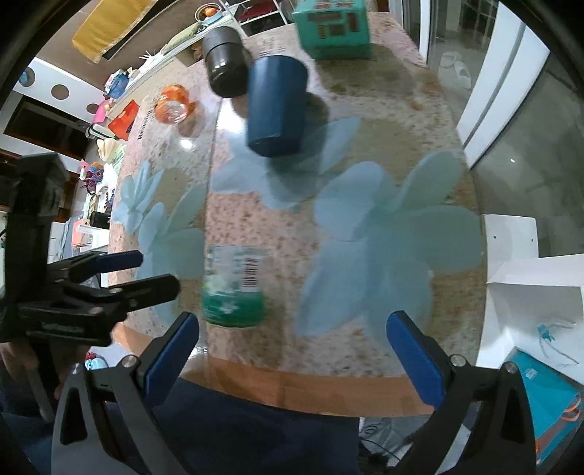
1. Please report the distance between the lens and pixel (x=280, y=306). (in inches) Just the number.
9.4
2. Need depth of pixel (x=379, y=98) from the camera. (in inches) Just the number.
8.6
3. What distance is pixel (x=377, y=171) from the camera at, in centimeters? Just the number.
21.6
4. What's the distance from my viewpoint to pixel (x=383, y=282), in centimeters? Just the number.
20.7
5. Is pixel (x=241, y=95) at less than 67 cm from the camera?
yes
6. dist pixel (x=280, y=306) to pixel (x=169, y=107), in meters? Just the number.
0.352
